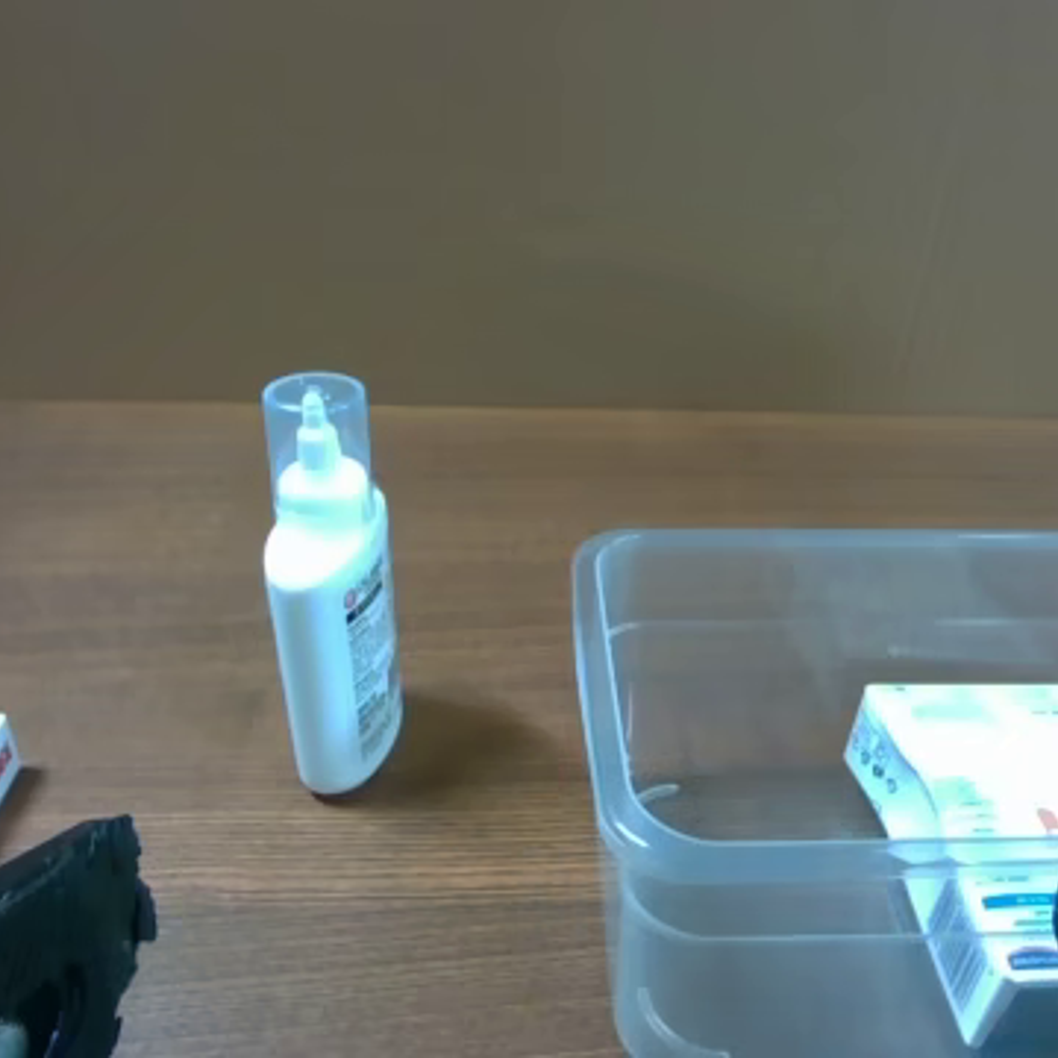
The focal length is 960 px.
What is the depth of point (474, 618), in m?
0.42
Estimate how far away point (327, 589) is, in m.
0.28
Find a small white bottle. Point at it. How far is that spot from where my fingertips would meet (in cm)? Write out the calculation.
Where the fingertips would meet: at (599, 868), depth ≈ 9.5 cm
Small white bottle: at (327, 545), depth ≈ 28.6 cm
Ahead = object depth - fingertip depth = 28.6 - 9.5 = 19.1 cm
Right of the fingertips ≈ -8.3 cm
Down from the fingertips ≈ -2.9 cm
Straight-line distance = √(ahead² + right² + down²) = √(19.1² + (-8.3)² + (-2.9)²) = 21.0 cm
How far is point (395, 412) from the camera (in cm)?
61.1
